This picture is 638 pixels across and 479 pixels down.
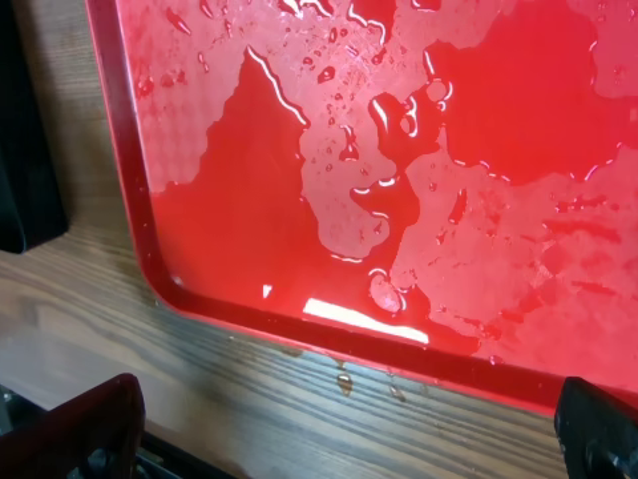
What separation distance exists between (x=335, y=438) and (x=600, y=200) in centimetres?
24.8

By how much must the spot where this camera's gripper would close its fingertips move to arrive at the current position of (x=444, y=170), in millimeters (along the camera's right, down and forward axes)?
(59, -70, 125)

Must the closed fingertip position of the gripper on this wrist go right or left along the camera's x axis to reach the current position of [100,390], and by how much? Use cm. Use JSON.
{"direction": "left", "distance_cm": 4.8}

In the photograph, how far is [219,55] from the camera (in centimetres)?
27.7

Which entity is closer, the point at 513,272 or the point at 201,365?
the point at 513,272

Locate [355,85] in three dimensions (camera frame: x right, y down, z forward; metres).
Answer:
(0.020, -0.083, 0.233)

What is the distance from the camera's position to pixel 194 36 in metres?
0.284

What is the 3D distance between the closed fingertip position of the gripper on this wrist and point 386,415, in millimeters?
220

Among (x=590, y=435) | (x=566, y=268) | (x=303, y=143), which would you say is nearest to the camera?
(x=590, y=435)

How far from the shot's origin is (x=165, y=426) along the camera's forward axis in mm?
461

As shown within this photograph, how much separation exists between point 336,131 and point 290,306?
129mm

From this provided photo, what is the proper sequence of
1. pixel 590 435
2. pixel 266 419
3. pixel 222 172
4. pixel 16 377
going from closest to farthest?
pixel 590 435 < pixel 222 172 < pixel 266 419 < pixel 16 377

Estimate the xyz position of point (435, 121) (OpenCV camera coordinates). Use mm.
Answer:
(59, -60, 215)

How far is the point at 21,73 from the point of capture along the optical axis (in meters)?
0.393

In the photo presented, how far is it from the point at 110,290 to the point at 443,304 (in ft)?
1.095

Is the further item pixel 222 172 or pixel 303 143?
pixel 222 172

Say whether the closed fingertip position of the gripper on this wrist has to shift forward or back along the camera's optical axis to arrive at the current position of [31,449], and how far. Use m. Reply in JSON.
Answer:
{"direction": "back", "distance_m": 0.028}

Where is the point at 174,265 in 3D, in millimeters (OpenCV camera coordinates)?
(-118, 21, 364)

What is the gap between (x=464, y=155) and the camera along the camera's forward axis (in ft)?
0.696

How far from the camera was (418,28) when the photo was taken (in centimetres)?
20.7

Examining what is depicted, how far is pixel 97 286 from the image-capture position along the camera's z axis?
1.461ft

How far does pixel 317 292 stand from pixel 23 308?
455mm

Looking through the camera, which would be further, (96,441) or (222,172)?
(222,172)

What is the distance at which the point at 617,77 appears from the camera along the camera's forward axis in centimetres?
16.9

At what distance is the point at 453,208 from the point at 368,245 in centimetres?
5.8

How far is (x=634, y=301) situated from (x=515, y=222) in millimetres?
64

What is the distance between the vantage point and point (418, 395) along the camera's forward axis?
0.898 ft
